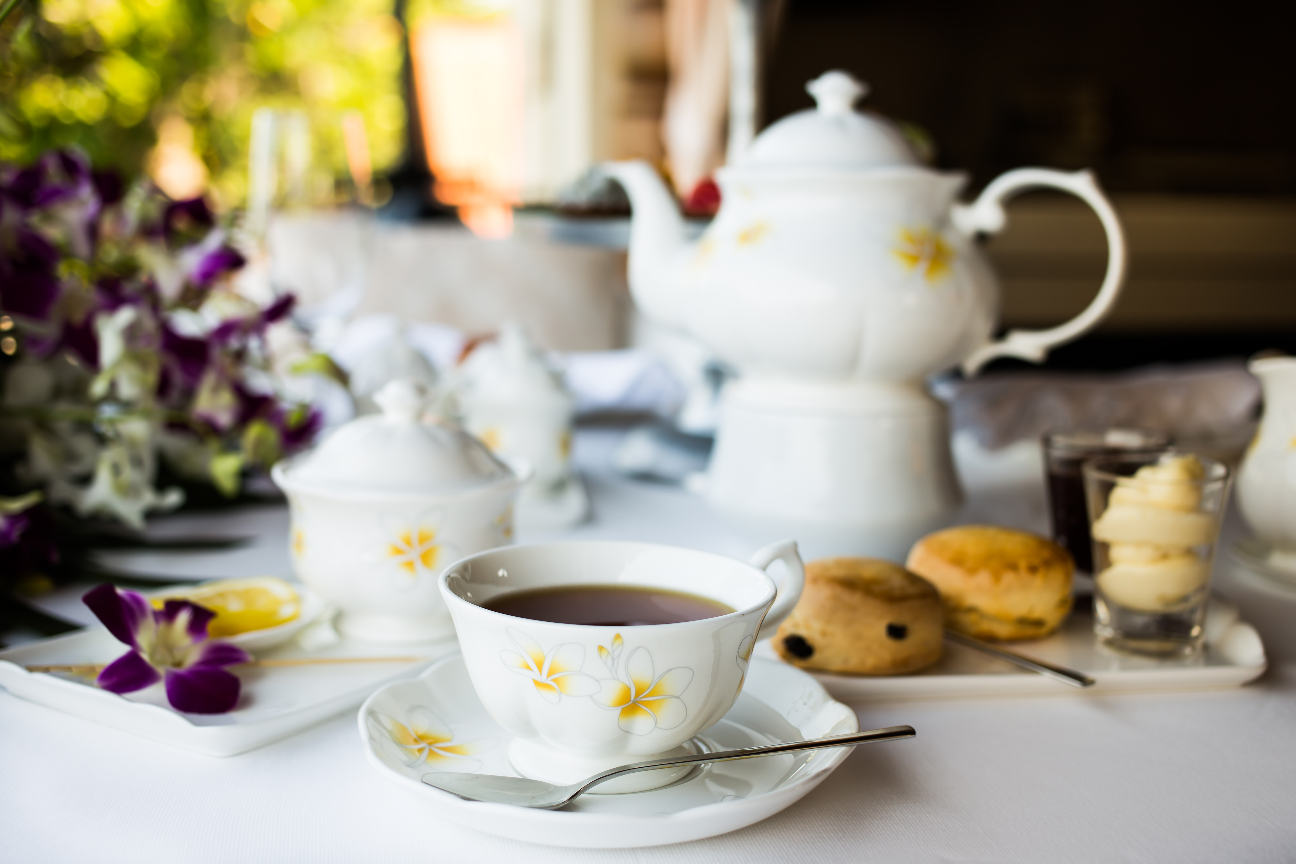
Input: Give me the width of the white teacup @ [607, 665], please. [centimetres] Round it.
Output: Something like 10 centimetres.
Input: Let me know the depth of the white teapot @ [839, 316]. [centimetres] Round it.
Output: It's 68 centimetres away.
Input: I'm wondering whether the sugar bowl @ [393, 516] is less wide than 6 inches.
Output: Yep
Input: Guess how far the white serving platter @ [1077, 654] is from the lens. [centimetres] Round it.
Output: The white serving platter @ [1077, 654] sits about 59 centimetres away.
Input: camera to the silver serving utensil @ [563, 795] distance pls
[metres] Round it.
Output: 0.45 metres from the camera.
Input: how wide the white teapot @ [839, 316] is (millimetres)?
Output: Around 222 millimetres across.
